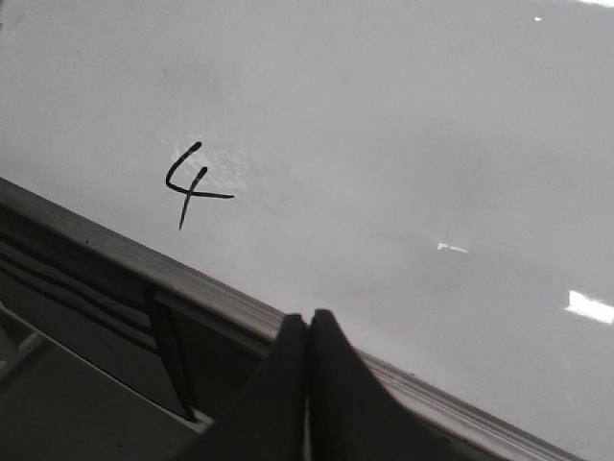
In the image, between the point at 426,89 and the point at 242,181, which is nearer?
the point at 426,89

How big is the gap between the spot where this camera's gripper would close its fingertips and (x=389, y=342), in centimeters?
16.5

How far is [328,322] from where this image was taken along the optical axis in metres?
0.106

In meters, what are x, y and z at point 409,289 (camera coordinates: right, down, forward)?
(0.056, 0.039, 0.266)

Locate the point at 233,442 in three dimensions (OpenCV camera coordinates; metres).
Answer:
(-0.011, 0.030, 0.064)

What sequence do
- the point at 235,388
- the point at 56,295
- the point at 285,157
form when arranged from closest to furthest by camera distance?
the point at 285,157 → the point at 235,388 → the point at 56,295

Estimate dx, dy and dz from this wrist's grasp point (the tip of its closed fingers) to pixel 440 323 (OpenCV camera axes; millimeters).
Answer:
(71, 25, 143)

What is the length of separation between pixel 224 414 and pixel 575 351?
8.69 inches

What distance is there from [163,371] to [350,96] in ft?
1.384

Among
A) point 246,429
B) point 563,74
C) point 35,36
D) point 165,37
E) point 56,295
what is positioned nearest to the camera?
point 246,429

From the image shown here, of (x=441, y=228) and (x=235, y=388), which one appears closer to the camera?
(x=441, y=228)

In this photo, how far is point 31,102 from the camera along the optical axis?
14.69 inches

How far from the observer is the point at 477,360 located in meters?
0.253

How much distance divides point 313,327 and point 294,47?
228 mm

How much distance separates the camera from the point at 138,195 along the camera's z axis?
0.337 metres

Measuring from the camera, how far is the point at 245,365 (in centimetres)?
45.1

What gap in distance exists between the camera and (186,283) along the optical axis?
1.044 feet

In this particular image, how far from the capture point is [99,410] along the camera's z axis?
110.8 cm

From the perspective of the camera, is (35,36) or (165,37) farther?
(35,36)

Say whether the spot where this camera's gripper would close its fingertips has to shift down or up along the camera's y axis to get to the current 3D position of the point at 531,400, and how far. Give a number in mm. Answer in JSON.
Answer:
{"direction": "down", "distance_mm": 60}

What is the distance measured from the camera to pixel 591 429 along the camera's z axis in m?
0.233

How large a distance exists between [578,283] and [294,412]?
0.211m

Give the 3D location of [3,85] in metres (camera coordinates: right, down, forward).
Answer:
(-0.250, -0.109, 0.384)

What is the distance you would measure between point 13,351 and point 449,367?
1180 mm

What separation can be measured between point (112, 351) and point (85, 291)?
128 millimetres

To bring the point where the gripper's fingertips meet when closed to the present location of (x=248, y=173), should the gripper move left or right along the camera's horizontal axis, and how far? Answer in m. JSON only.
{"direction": "left", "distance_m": 0.041}

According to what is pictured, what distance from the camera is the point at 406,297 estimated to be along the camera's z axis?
26.7 cm
